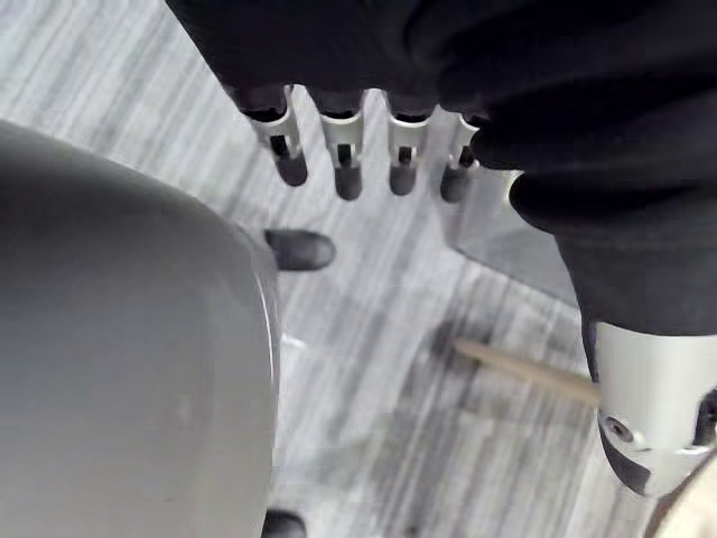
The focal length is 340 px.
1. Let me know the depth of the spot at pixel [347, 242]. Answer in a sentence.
The z-distance from the camera to the spot at pixel [347, 242] is 59.0 centimeters.
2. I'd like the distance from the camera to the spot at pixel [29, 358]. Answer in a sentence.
Looking through the camera, the spot at pixel [29, 358] is about 9.1 centimeters away.
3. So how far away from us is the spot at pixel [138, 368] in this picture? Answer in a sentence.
The depth of the spot at pixel [138, 368] is 11.5 centimeters.
